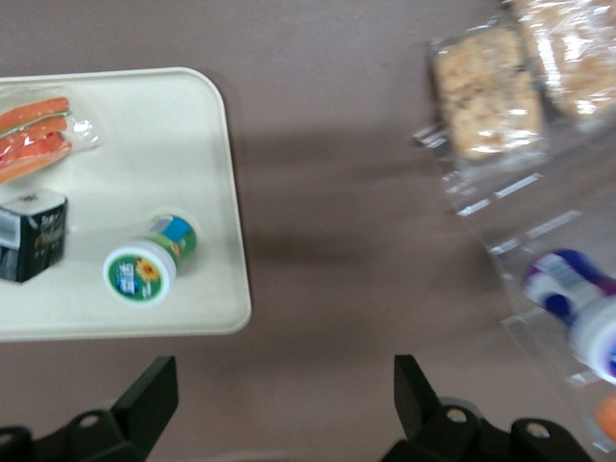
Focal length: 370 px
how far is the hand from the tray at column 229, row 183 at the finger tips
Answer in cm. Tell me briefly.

22.9 centimetres.

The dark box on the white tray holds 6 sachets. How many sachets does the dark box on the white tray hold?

It holds 6 sachets.

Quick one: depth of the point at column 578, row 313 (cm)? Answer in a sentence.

I'd say 22.5 centimetres.

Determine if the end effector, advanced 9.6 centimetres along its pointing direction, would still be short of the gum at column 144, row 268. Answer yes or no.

Yes

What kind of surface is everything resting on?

A plain brownish-grey tabletop

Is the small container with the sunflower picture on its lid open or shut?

Shut

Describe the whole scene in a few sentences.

A white tray on the left of a brownish-grey surface holds a clear-wrapped orange item, a small dark box and a green and white container. On the right are clear-wrapped tan snacks, a purple and white container and some clear plastic. Two black gripper fingers show at the bottom edge.

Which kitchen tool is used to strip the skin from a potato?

A peeler

